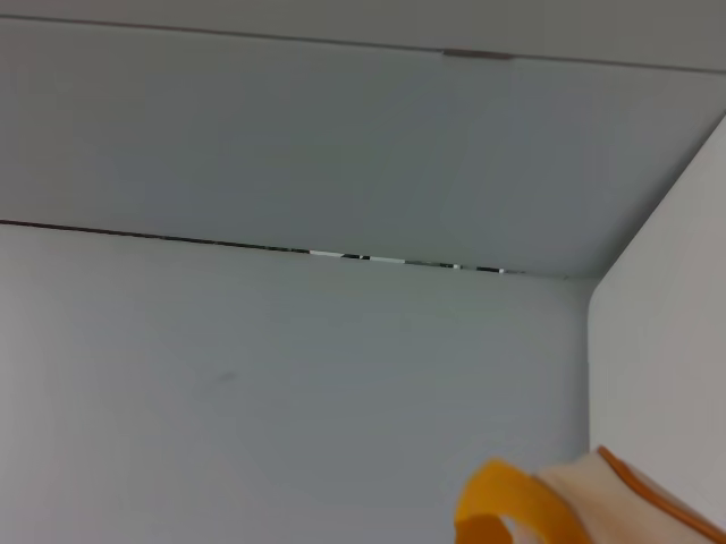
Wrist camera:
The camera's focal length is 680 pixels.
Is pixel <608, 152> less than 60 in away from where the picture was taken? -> yes
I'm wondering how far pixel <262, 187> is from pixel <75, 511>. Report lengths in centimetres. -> 41.4 cm
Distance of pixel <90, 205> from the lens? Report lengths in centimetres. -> 80.2 cm
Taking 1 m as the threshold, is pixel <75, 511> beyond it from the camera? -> no
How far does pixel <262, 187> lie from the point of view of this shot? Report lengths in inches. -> 28.0 in
